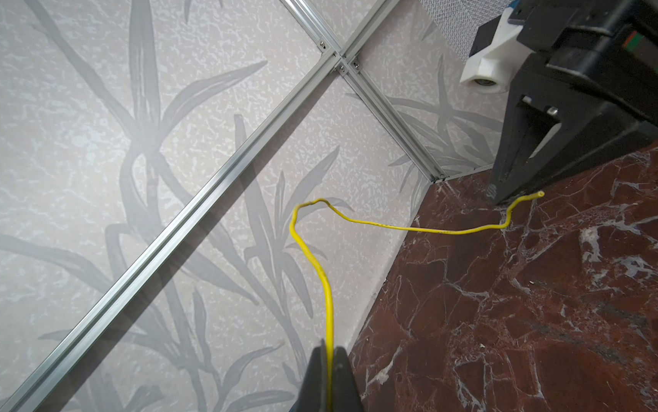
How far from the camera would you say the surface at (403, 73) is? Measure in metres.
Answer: about 0.588 m
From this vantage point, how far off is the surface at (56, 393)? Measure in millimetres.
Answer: about 345 mm
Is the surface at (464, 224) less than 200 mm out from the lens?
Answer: no
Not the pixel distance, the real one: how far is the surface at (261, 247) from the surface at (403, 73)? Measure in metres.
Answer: about 0.470 m
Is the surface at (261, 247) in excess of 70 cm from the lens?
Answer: no
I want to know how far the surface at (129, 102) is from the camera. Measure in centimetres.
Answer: about 43.4 cm
